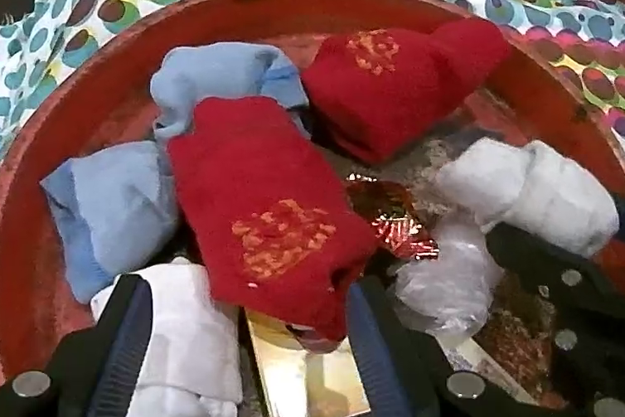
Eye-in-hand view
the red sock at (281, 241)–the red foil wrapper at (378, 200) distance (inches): 3.1
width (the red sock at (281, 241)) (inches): 2.3
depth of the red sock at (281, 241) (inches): 6.4
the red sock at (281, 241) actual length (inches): 4.1
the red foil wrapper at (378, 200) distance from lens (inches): 8.8
